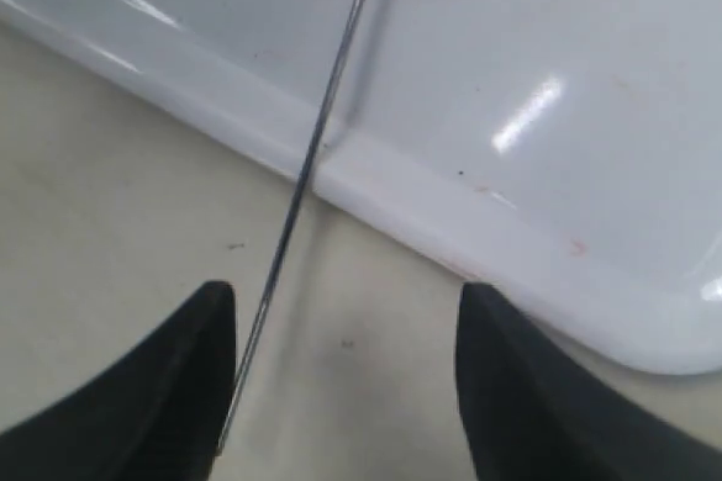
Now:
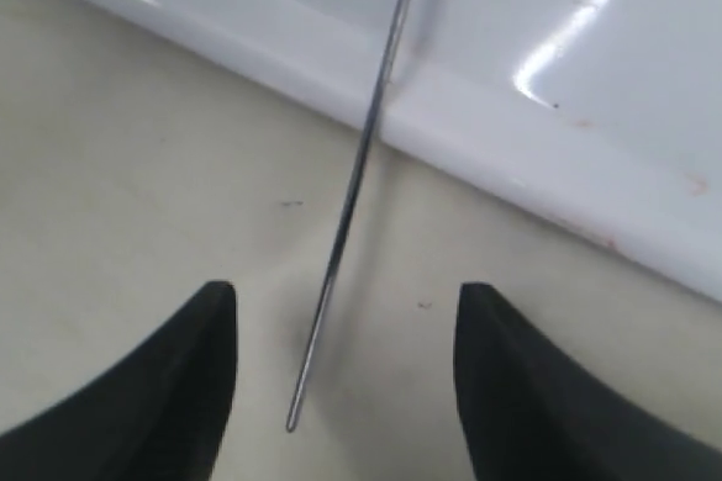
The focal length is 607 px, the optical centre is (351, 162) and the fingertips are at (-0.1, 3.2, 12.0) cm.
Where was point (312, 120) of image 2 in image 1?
[257, 174]
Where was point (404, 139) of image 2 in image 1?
[333, 193]
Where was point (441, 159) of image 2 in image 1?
[364, 212]
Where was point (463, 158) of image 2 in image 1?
[381, 212]
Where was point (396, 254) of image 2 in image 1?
[323, 295]
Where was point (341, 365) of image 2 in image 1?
[270, 395]
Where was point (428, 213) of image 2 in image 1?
[352, 261]
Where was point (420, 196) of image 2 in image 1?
[345, 246]
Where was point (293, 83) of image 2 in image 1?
[242, 140]
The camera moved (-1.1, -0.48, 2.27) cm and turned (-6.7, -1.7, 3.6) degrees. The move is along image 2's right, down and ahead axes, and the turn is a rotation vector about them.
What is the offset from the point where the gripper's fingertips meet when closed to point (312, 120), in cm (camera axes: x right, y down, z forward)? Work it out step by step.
Same point in image 1: (257, 174)
Lens distortion: small
Corrected for the turn = (257, 174) rotated by (6.7, 1.7, -3.6) degrees = (274, 108)
Disparity in x = 274 - 312 = -38 px
Pixels from centre = 274 - 351 = -77 px
Depth = (focal length × move right - pixels from centre × move ahead) / disparity = (607 × (-1.1) - (-77) × 2.27) / (-38) = (-667.7 - (-174.79)) / (-38) = -492.91 / (-38) = 13.0 cm
Right of the camera = (x - centre x) × depth / focal length = (312 - 351) × 13.0 / 607 = -0.8 cm
Down from the camera = (y - centre y) × depth / focal length = (120 - 162) × 13.0 / 607 = -0.9 cm
From the fingertips = (right, down, depth) - fingertips = (-0.8, -0.9, 13.0) - (-0.1, 3.2, 12.0) = (-0.7, -4.1, 1.0) cm
Would the fingertips close on that exact spot? no
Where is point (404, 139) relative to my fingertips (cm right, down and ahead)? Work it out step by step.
Same point in image 1: (333, 193)
Lens distortion: small
Corrected for the turn = (333, 193) rotated by (6.7, 1.7, -3.6) degrees = (351, 122)
Disparity in x = 351 - 404 = -53 px
Pixels from centre = 351 - 351 = 0 px
Depth = (focal length × move right - pixels from centre × move ahead) / disparity = (607 × (-1.1) - 0 × 2.27) / (-53) = (-667.7 - 0) / (-53) = -667.7 / (-53) = 12.6 cm
Right of the camera = (x - centre x) × depth / focal length = (404 - 351) × 12.6 / 607 = 1.1 cm
Down from the camera = (y - centre y) × depth / focal length = (139 - 162) × 12.6 / 607 = -0.5 cm
From the fingertips = (right, down, depth) - fingertips = (1.1, -0.5, 12.6) - (-0.1, 3.2, 12.0) = (1.2, -3.7, 0.6) cm
Would the fingertips close on that exact spot? no
